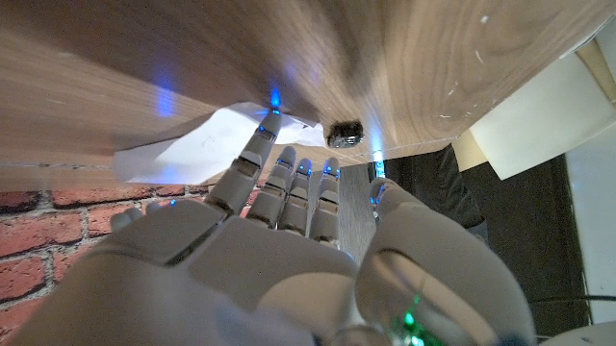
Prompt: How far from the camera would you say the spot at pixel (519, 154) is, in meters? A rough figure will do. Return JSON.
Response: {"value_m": 1.40}

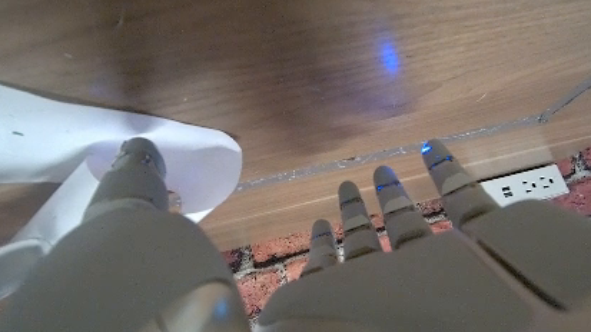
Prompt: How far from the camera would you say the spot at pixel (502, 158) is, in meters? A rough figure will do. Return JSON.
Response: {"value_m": 0.39}

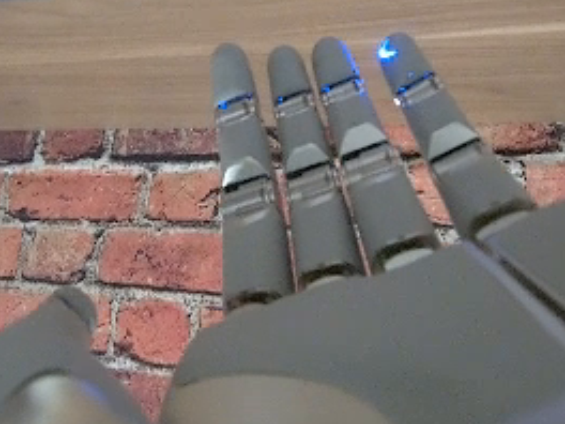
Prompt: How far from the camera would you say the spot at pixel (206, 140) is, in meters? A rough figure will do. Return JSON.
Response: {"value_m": 0.54}

